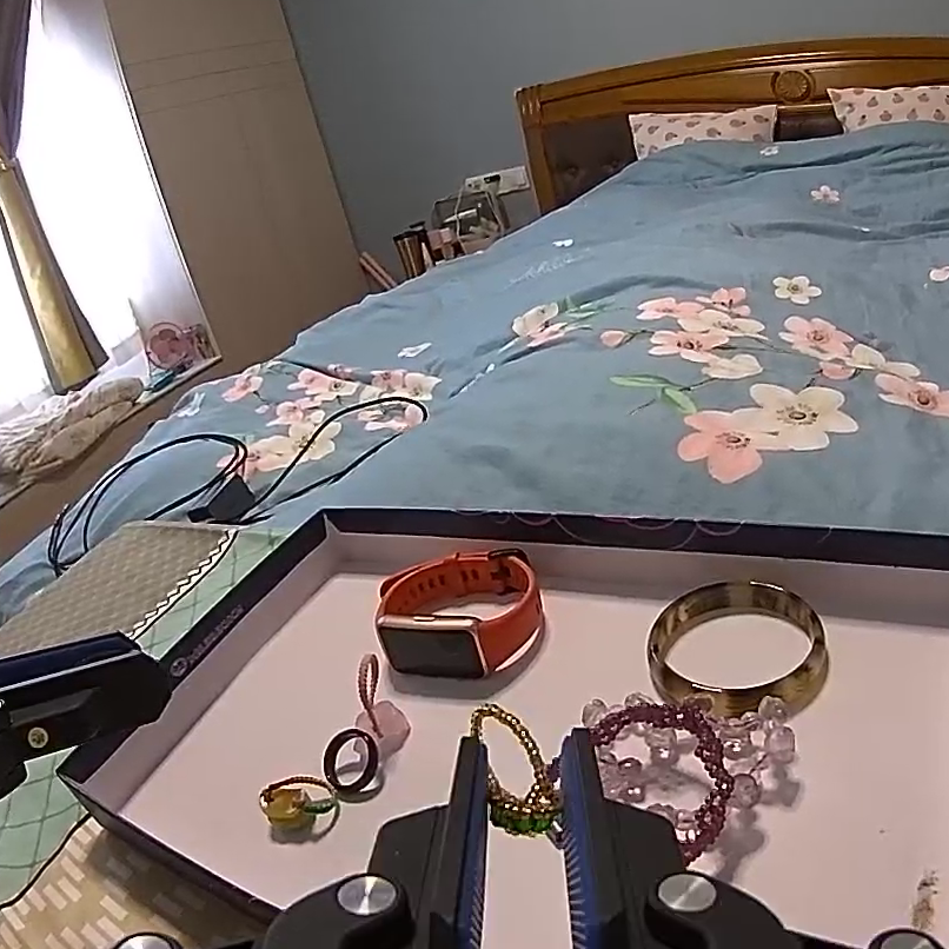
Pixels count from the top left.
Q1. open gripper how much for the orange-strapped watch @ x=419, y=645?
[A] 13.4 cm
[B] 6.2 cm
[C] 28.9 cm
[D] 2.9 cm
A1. B

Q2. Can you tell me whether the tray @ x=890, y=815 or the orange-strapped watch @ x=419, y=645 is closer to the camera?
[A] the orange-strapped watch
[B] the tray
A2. B

